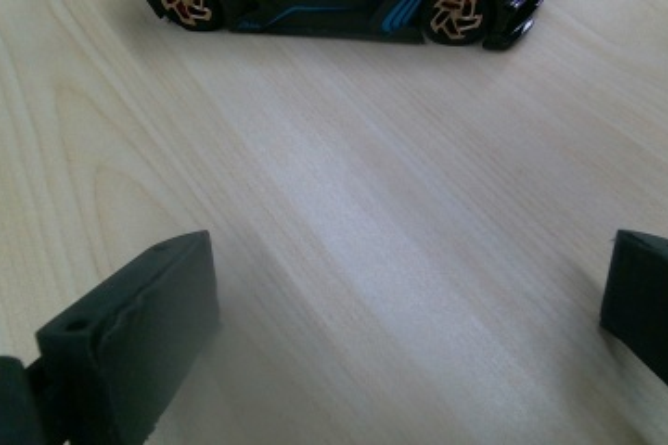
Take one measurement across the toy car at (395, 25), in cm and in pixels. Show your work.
Real size ≈ 12.4 cm
Edge pixels: (179, 25), (531, 25)
Apparent size = 531 − 179 = 352 px
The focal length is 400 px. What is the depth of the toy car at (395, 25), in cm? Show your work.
Distance from the camera = focal length × real size ÷ apparent size = 400 × 12.4 ÷ 352 = 14.1 cm
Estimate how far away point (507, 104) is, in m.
0.127
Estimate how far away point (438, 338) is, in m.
0.095
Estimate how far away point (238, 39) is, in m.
0.143
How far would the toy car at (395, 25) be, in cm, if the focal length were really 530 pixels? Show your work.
Distance from the camera = focal length × real size ÷ apparent size = 530 × 12.4 ÷ 352 = 18.7 cm
